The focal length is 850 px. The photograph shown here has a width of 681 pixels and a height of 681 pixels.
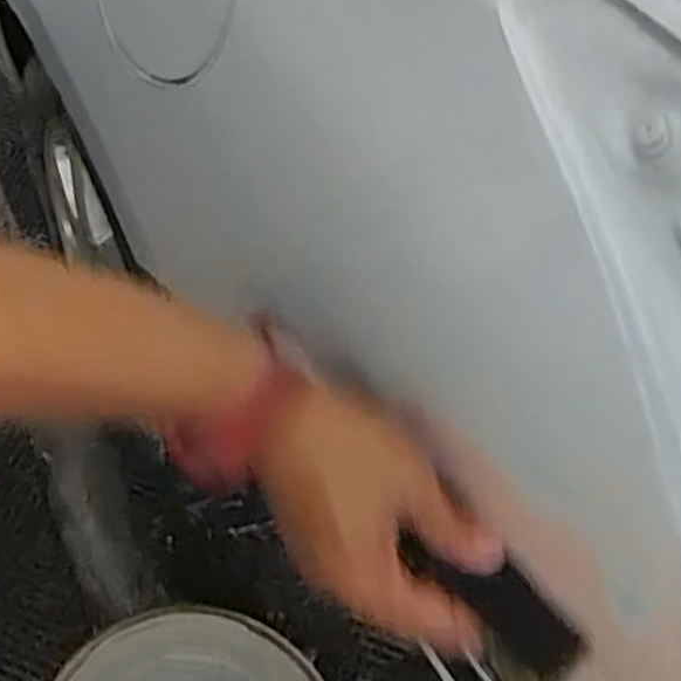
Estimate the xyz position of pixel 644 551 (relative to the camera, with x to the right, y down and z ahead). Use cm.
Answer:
(12.2, 8.5, 37.8)

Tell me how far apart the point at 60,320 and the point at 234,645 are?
741 mm

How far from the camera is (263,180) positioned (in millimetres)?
495

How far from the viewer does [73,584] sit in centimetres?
114.1

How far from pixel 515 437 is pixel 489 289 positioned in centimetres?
7.0

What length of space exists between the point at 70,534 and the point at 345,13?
3.127 ft

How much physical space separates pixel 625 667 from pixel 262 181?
1.000 ft

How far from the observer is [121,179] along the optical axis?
1.985ft

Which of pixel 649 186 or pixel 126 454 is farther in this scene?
pixel 126 454

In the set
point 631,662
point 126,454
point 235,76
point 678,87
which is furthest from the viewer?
point 126,454

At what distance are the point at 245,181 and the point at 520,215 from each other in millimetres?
192

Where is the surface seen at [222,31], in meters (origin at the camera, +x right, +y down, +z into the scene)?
(-0.069, -0.184, 0.482)

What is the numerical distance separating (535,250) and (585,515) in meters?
0.12

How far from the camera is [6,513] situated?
1142mm

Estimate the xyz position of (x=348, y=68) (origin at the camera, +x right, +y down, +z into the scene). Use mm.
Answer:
(3, -139, 426)

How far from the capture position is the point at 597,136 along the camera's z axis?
344 millimetres

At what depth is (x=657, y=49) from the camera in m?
0.32

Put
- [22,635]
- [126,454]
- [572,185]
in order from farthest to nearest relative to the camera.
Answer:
[126,454]
[22,635]
[572,185]

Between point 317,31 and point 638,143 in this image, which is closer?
point 638,143

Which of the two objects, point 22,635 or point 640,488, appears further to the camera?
point 22,635

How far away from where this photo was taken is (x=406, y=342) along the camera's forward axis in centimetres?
45.3

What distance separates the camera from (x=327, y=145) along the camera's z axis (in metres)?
0.45

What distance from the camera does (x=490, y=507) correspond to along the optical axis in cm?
43.8
